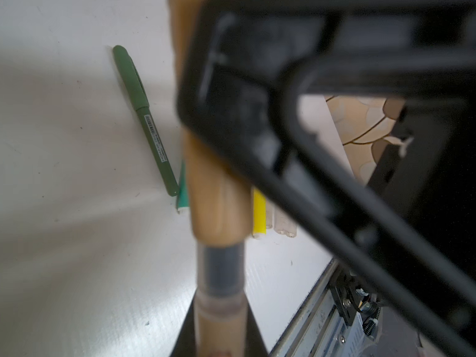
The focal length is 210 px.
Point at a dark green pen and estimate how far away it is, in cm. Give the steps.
Location: (124, 63)
Edges: (117, 45), (177, 193)
Size in the image = sqrt((177 - 117)**2 + (193 - 45)**2) = 160 px
Physical size ~ 13.6 cm
Distance = focal length * physical size / size in the image = 210 * 13.6 / 160 = 17.9 cm
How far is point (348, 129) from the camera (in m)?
0.625
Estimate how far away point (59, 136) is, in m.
0.146
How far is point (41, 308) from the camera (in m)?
0.118
